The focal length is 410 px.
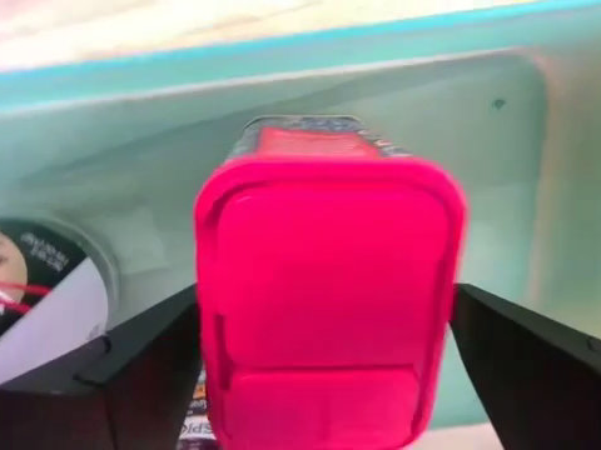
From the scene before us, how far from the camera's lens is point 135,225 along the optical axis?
0.499 feet

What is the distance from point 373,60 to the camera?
0.136 m

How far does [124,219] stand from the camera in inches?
5.95

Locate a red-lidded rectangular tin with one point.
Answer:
(328, 300)

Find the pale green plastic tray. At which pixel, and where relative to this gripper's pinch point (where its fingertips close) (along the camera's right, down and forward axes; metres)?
(594, 188), offset (0.104, -0.034, 0.046)

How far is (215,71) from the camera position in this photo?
135 mm

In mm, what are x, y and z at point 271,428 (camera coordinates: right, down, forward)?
(-6, 42, 83)

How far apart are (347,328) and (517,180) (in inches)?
4.40

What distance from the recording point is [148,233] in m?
0.154

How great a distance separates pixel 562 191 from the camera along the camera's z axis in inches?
6.11

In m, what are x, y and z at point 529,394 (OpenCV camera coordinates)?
(0.043, 0.032, 0.076)

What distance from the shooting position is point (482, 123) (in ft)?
0.475

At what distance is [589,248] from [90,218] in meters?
0.196

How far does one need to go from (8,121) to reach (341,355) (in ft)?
0.450

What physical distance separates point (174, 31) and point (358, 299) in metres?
0.107

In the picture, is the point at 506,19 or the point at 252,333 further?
the point at 506,19

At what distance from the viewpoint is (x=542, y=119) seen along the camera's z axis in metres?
0.145

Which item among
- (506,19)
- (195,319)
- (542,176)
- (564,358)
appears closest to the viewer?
(564,358)

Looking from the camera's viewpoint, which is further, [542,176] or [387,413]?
[542,176]
